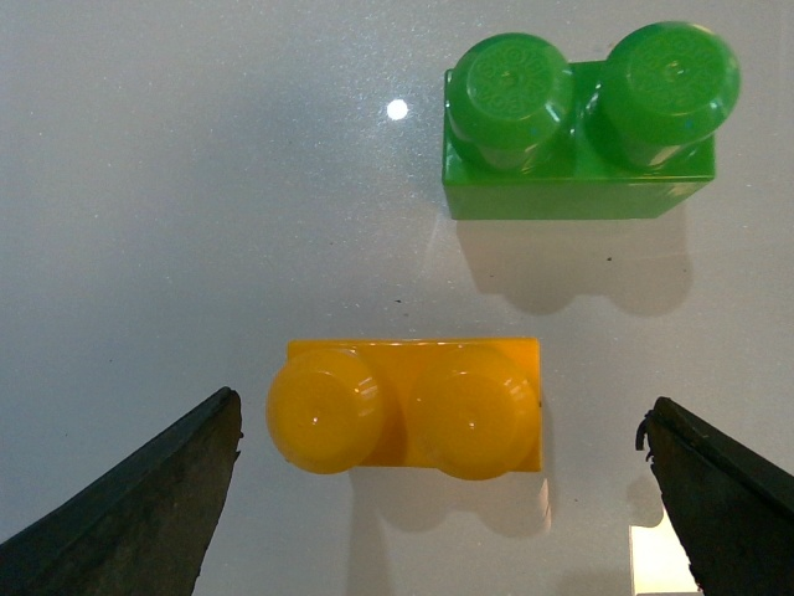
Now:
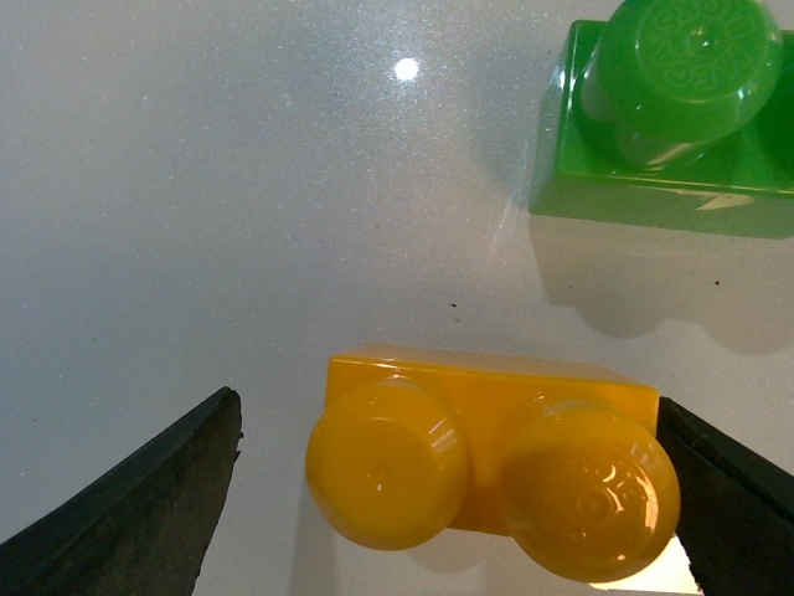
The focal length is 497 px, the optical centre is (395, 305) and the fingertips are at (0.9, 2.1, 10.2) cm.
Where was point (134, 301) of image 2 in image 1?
[143, 327]
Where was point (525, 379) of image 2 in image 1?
[437, 342]
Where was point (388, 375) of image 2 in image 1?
[330, 349]
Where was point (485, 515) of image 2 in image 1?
[410, 449]
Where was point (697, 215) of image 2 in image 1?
[570, 204]
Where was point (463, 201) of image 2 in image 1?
[402, 217]
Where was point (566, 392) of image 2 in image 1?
[468, 349]
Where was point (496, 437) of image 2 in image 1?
[414, 386]
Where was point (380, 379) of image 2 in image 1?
[320, 349]
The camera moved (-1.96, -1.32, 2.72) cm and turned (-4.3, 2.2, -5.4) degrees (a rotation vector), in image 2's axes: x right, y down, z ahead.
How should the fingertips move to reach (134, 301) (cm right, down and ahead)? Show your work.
Same point in image 1: (143, 327)
Lens distortion: small
With the camera's turn undone = (143, 327) rotated by (4.3, -2.2, 5.4) degrees = (119, 265)
Shift in y = 265 - 301 = -36 px
Pixels from centre = 265 - 305 = -40 px
Depth = (focal length * move down - pixels from centre * move ahead) / shift = (497 * (-1.32) - (-40) * 2.72) / (-36) = (-656.04 - (-108.8)) / (-36) = -547.24 / (-36) = 15.2 cm
Right of the camera = (x - centre x) * depth / focal length = (134 - 395) * 15.2 / 497 = -8.0 cm
Down from the camera = (y - centre y) * depth / focal length = (301 - 305) * 15.2 / 497 = -0.1 cm
From the fingertips = (right, down, depth) - fingertips = (-8.0, -0.1, 15.2) - (0.9, 2.1, 10.2) = (-8.9, -2.2, 5.0) cm
Between the fingers? no
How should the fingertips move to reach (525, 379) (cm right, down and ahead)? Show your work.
Same point in image 1: (437, 342)
Lens distortion: small
With the camera's turn undone = (437, 342) rotated by (4.3, -2.2, 5.4) degrees = (416, 308)
Shift in x = 416 - 525 = -109 px
Pixels from centre = 416 - 395 = 21 px
Depth = (focal length * move right - pixels from centre * move ahead) / shift = (497 * (-1.96) - 21 * 2.72) / (-109) = (-974.12 - 57.12) / (-109) = -1031.24 / (-109) = 9.5 cm
Right of the camera = (x - centre x) * depth / focal length = (525 - 395) * 9.5 / 497 = 2.5 cm
Down from the camera = (y - centre y) * depth / focal length = (379 - 305) * 9.5 / 497 = 1.4 cm
From the fingertips = (right, down, depth) - fingertips = (2.5, 1.4, 9.5) - (0.9, 2.1, 10.2) = (1.6, -0.7, -0.7) cm
Between the fingers? maybe
